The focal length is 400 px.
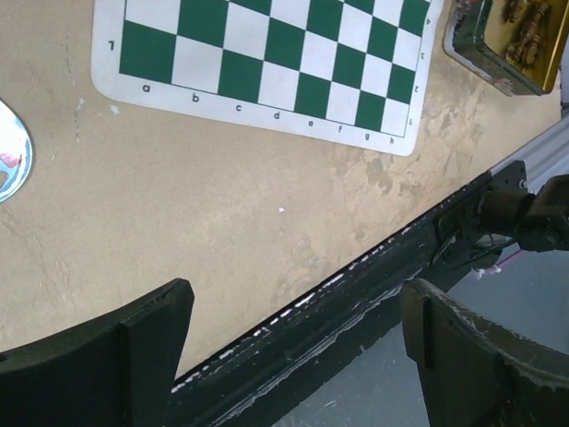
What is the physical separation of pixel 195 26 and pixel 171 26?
19mm

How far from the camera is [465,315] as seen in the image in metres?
0.100

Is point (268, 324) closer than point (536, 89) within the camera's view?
Yes

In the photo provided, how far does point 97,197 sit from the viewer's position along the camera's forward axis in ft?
1.014

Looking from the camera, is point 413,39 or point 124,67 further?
point 413,39

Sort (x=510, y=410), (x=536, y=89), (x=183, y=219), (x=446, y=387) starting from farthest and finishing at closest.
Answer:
(x=536, y=89), (x=183, y=219), (x=446, y=387), (x=510, y=410)

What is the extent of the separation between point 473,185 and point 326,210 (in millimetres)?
242

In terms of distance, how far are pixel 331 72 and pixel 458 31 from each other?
0.171m

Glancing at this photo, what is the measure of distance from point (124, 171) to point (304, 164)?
6.35 inches

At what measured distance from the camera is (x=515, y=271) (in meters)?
0.613

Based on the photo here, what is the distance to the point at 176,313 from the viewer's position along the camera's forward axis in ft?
0.435

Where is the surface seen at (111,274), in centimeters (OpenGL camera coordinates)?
(-13.6, -4.8, -32.4)

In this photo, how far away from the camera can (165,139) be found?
32.4 cm

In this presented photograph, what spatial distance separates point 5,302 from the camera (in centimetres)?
29.4

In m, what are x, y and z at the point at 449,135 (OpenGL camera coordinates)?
(0.210, 0.100, -0.487)

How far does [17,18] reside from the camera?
10.56 inches

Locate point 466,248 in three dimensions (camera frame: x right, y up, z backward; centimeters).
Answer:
(25.1, -4.8, -52.5)

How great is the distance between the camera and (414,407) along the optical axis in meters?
0.544

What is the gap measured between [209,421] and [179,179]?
0.235m

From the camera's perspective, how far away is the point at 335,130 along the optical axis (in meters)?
0.400

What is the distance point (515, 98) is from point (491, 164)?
0.336 ft

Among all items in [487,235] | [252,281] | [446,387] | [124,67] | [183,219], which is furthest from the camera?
[487,235]

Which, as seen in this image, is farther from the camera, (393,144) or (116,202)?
(393,144)
